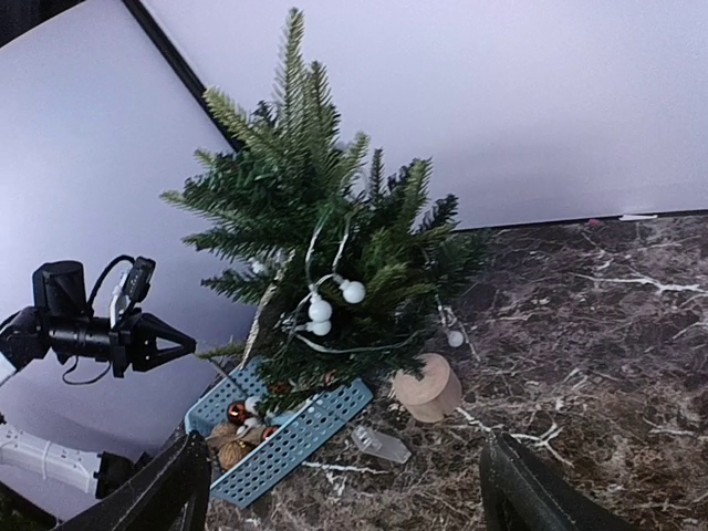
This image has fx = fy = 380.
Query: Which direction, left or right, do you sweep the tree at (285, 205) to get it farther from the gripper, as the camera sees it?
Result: left
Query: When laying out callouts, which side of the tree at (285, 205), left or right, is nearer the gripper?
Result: right
